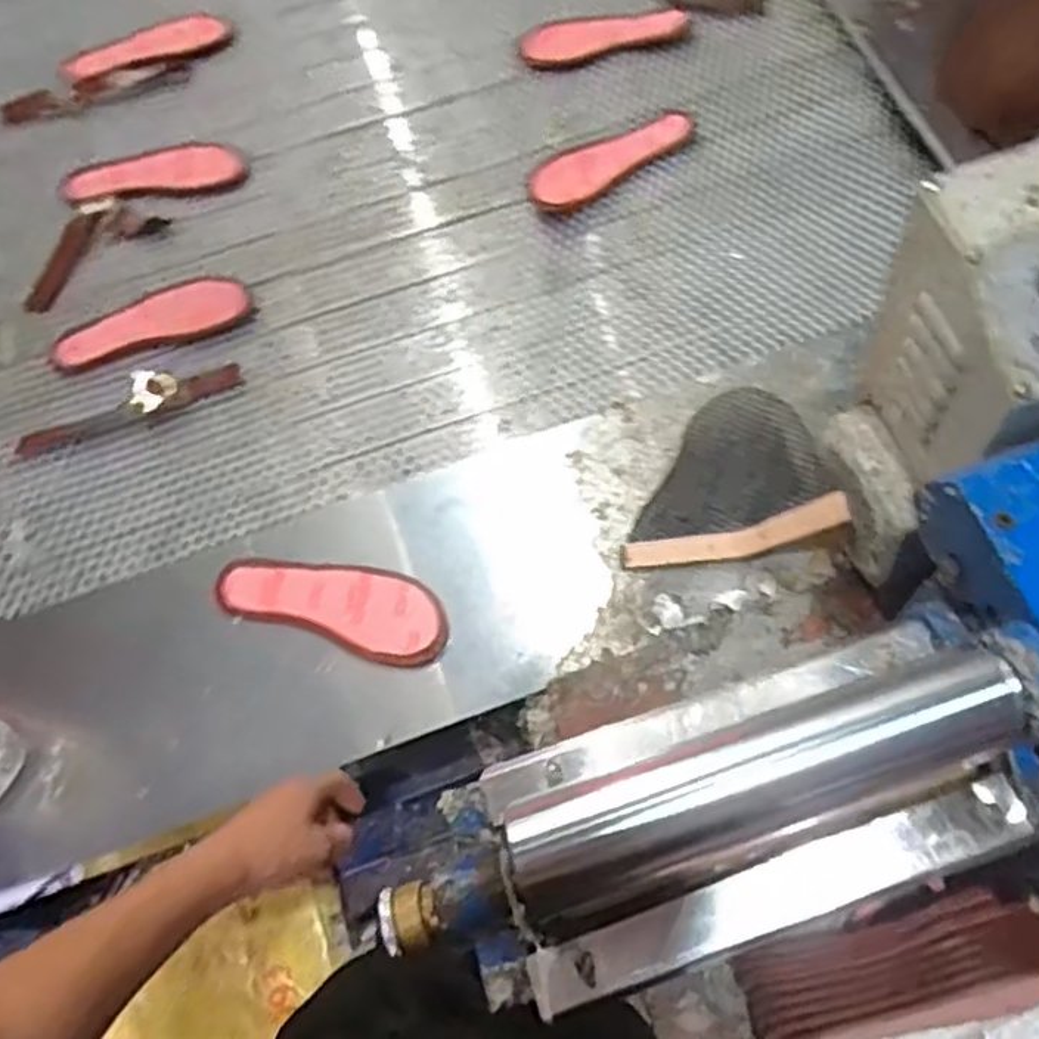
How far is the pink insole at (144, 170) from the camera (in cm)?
106.5
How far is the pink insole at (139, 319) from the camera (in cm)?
97.0
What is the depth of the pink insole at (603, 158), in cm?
106.5
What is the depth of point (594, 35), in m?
1.125
